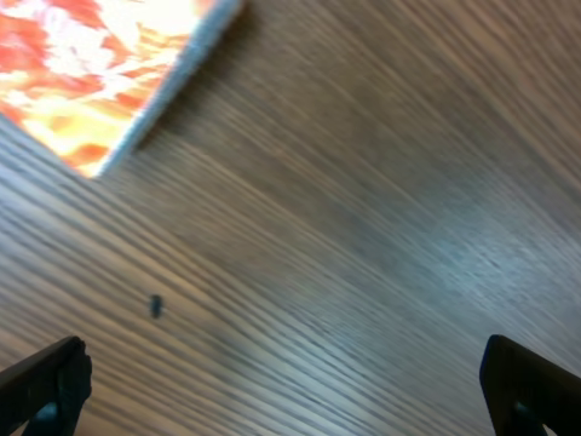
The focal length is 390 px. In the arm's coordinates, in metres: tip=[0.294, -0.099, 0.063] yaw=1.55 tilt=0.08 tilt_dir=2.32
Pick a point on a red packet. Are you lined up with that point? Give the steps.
Red packet: pixel (80, 66)
Where the gripper would land: (274, 229)
Offset right in the picture ≈ -0.055 m
Offset up in the picture ≈ 0.064 m
Picture right, in the arm's axes = (cos(yaw), sin(yaw)) = (cos(1.55), sin(1.55)) = (0.021, 1.000)
Picture up, in the arm's axes = (-sin(yaw), cos(yaw)) = (-1.000, 0.021)
Move = offset right × picture right + offset up × picture up = -0.055 × (0.021, 1.000) + 0.064 × (-1.000, 0.021) = (-0.065, -0.054) m
Target = tip + move = (0.294, -0.099) + (-0.065, -0.054) = (0.229, -0.153) m
Length of the move = √((-0.065)² + (-0.054)²) = 0.085 m
Lined up (within 0.02 m)? 0.085 ≥ 0.02, so no
